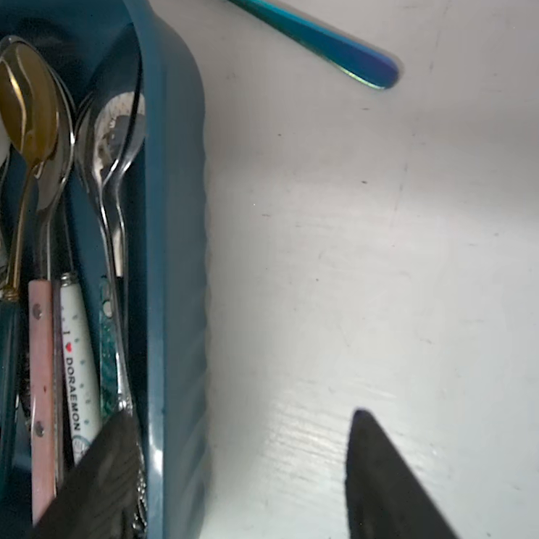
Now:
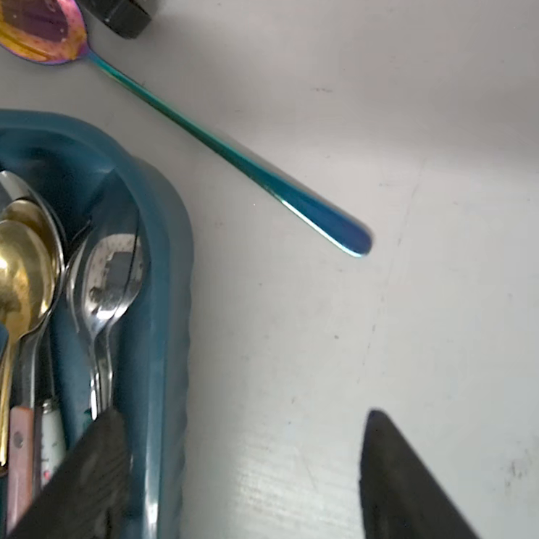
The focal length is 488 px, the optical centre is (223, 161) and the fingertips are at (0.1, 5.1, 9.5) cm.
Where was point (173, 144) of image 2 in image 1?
out of view
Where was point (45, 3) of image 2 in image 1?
out of view
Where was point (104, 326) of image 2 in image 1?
[113, 186]
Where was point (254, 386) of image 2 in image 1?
[277, 245]
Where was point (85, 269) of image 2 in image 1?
[93, 134]
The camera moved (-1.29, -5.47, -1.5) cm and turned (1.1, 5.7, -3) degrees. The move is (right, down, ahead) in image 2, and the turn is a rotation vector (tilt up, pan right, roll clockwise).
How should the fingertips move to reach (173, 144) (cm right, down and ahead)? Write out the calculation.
Match in image 1: out of view, so can't triangulate
Depth by eye ≈ 22.0 cm
Right of the camera = (x − centre x) × depth / focal length = (173 − 223) × 22.0 / 488 = -2.3 cm
Down from the camera = (y − centre y) × depth / focal length = (144 − 161) × 22.0 / 488 = -0.8 cm
From the fingertips = (right, down, depth) − fingertips = (-2.3, -0.8, 22.0) − (0.1, 5.1, 9.5) = (-2.4, -5.9, 12.5) cm
Is that point where the fingertips would close? no
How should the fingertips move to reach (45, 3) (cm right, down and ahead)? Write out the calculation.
Match in image 1: out of view, so can't triangulate
Depth by eye ≈ 21.9 cm
Right of the camera ≈ -8.0 cm
Down from the camera ≈ -6.6 cm
From the fingertips = (right, down, depth) − fingertips = (-8.0, -6.6, 21.9) − (0.1, 5.1, 9.5) = (-8.1, -11.7, 12.4) cm
Is that point where the fingertips would close? no
